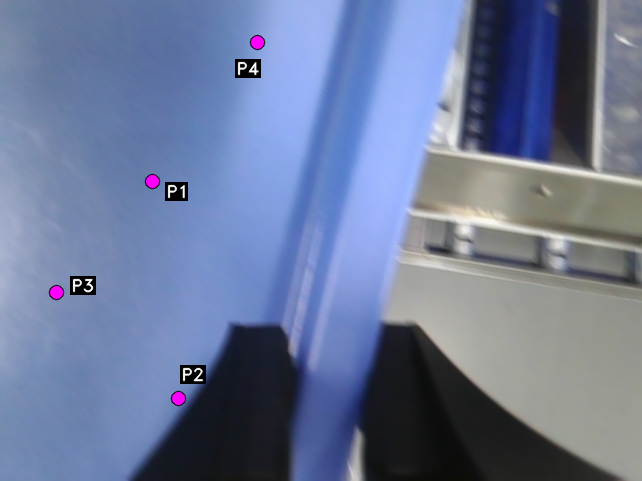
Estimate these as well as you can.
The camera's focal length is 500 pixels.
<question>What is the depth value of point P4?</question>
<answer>6.5 inches</answer>
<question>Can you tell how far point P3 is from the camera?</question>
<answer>6.2 inches</answer>
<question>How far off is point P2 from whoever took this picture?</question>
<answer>6.1 inches</answer>
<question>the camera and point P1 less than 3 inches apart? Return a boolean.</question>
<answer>false</answer>
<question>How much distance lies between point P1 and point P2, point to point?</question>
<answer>2.7 inches</answer>
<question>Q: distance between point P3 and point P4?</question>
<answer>4.1 inches</answer>
